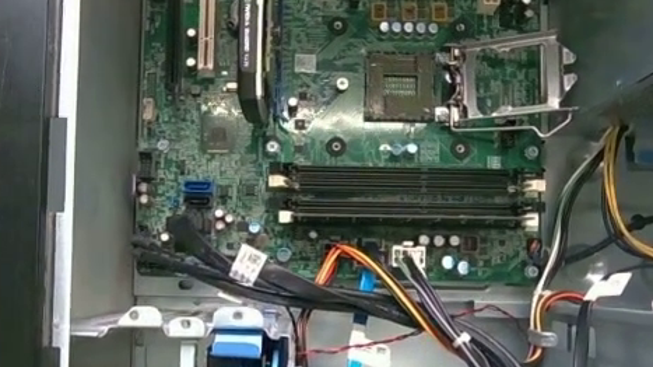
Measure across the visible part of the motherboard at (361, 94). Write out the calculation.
Real span ≈ 24.0 cm
Edge pixels: (141, 86), (543, 102)
Apparent span = √((543 − 141)² + (102 − 86)²) = 402 px
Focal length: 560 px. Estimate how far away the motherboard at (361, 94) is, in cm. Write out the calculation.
Distance = focal length × real span ÷ apparent span = 560 × 24.0 ÷ 402 = 33.4 cm
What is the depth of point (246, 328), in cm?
19.3
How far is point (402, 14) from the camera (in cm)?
33.7
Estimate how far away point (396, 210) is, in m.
0.32
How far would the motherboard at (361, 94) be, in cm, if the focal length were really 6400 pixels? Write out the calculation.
Distance = focal length × real span ÷ apparent span = 6400 × 24.0 ÷ 402 = 382.1 cm
